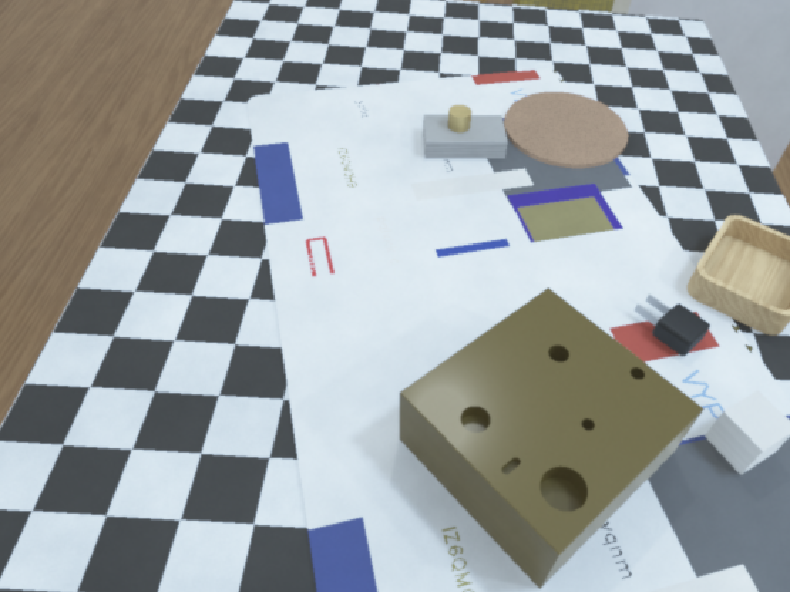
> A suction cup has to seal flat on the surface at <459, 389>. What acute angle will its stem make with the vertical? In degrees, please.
0
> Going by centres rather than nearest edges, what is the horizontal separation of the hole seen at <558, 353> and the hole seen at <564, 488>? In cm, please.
7
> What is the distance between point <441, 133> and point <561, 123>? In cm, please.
11
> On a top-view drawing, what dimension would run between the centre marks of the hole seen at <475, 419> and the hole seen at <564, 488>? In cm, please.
5
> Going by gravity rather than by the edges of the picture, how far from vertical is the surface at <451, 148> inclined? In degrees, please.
2
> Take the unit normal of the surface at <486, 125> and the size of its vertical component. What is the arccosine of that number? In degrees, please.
0
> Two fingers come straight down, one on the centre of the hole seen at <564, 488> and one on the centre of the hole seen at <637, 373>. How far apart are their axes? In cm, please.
8
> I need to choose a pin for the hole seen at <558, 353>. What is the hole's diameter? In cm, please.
1
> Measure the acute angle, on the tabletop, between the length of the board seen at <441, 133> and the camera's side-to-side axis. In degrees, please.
1
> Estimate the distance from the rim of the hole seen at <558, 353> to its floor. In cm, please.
1
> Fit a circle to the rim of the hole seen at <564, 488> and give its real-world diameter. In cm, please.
2
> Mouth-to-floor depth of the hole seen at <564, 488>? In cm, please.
1
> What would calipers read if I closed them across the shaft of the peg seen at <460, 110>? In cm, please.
2
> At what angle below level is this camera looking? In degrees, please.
49
